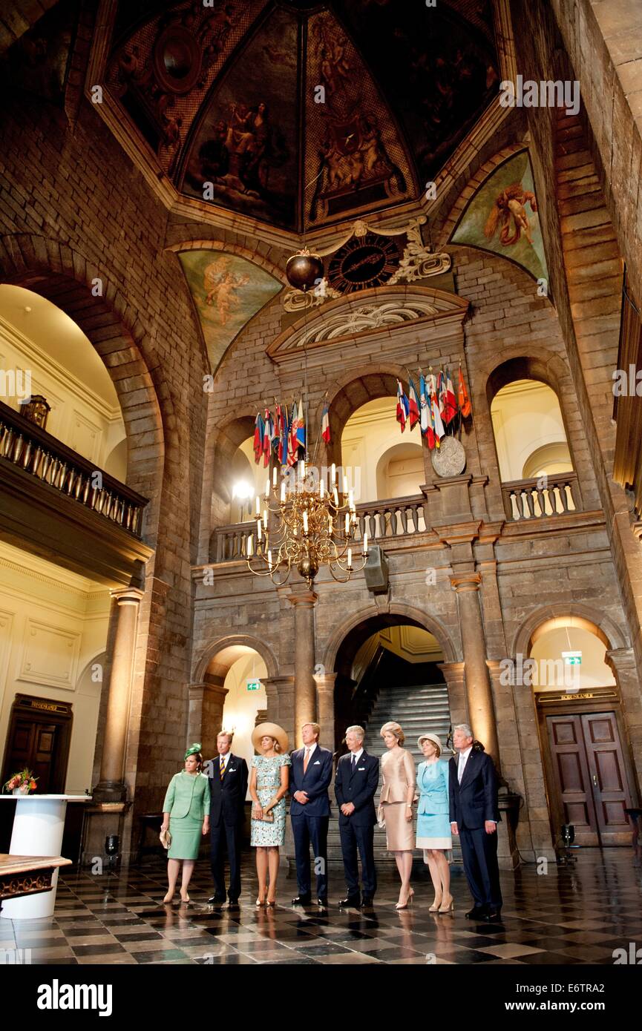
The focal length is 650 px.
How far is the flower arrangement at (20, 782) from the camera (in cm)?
709.4
